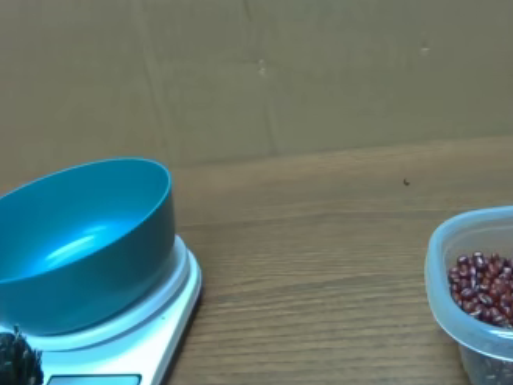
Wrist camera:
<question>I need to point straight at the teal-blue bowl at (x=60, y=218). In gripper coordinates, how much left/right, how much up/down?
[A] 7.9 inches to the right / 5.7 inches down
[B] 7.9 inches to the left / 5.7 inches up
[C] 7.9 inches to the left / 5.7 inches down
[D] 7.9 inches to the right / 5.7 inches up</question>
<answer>C</answer>
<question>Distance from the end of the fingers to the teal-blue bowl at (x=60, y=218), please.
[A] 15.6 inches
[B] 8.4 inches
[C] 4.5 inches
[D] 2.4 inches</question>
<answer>A</answer>
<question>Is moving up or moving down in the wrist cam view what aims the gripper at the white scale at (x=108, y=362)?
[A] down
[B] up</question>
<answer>A</answer>
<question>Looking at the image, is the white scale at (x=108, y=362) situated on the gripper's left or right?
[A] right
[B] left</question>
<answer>B</answer>
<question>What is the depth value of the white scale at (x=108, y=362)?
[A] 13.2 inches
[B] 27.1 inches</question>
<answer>A</answer>
